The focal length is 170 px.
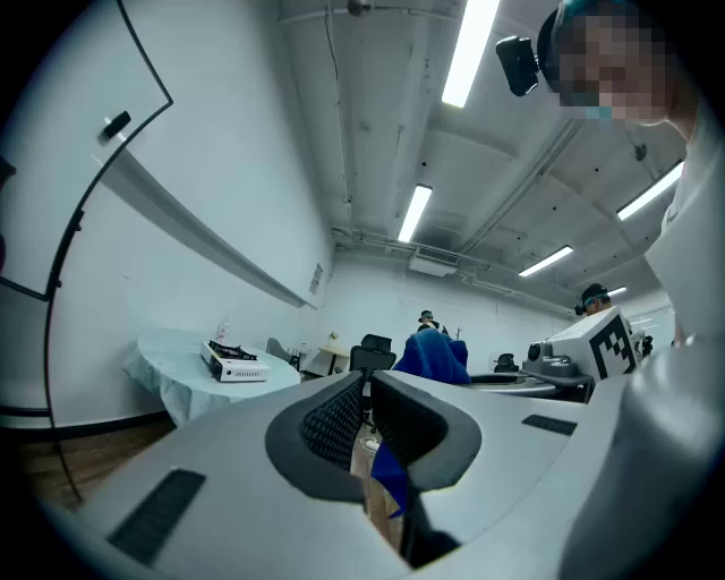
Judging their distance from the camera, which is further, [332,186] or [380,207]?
[380,207]

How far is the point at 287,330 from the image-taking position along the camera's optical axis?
2.713m

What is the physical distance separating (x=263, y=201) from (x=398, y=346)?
3.332 m

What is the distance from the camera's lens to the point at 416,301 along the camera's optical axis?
12.294 ft

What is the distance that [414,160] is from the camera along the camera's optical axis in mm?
1857

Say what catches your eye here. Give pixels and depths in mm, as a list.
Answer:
- cloth (431, 354): 128 mm

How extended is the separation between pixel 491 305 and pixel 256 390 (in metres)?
4.764

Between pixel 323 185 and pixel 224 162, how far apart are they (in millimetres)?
1778

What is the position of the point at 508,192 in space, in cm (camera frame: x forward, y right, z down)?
(190.7, 214.1, -144.0)

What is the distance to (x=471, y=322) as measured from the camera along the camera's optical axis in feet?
11.778

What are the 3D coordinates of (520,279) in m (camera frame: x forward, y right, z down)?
(3.350, 3.832, -0.220)

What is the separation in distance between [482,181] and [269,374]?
3.178m

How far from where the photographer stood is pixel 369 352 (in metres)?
1.703

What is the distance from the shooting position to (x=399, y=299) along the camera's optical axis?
3.768m

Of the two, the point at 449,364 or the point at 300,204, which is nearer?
the point at 449,364

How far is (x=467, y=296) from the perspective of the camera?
3771mm

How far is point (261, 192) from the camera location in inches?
48.71

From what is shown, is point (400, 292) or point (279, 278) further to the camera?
point (400, 292)
